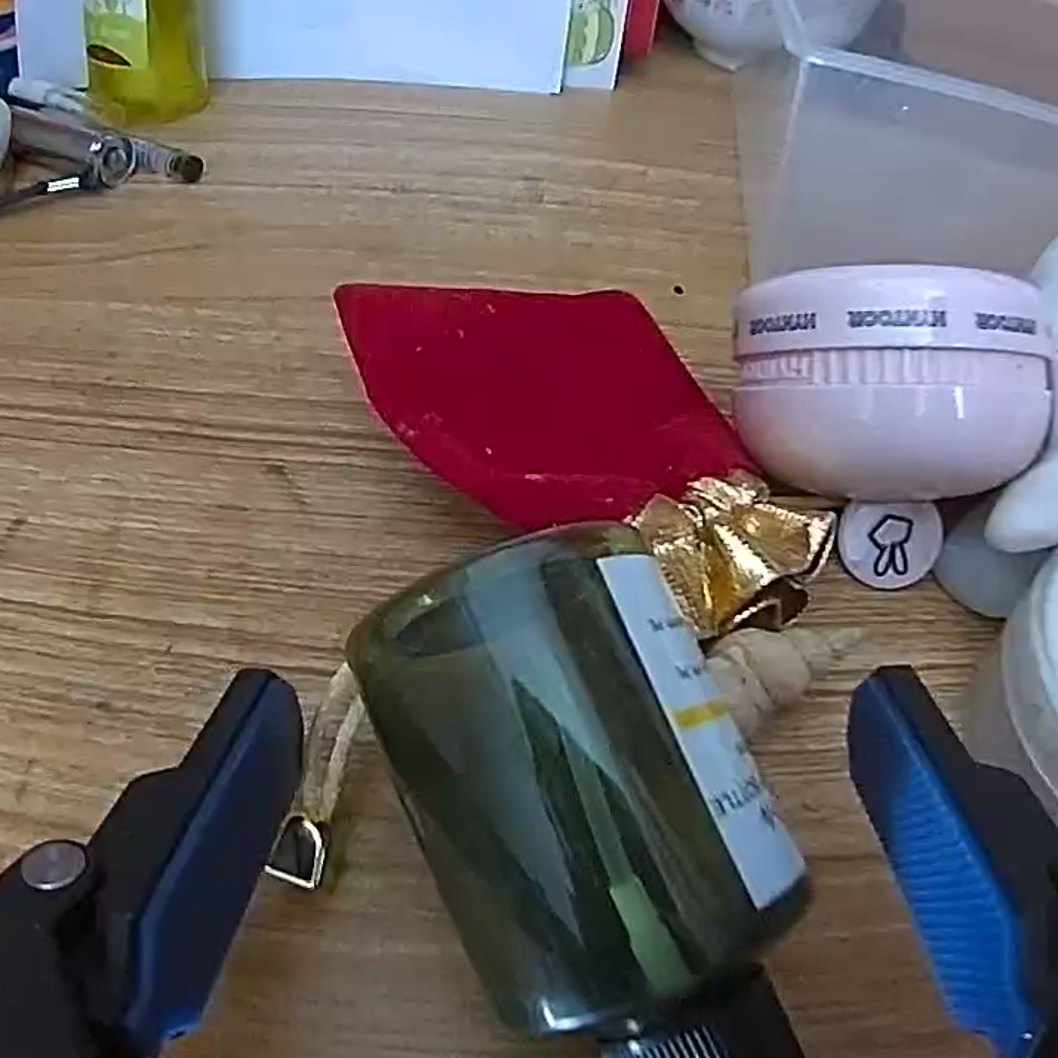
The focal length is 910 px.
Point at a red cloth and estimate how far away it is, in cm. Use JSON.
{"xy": [550, 406], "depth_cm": 15.3}
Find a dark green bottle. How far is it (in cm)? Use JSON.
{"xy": [617, 869], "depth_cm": 8.7}
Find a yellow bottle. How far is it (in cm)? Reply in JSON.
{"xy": [138, 31], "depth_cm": 25.1}
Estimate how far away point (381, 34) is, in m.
0.302
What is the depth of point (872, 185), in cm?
19.9
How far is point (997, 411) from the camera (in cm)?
14.4
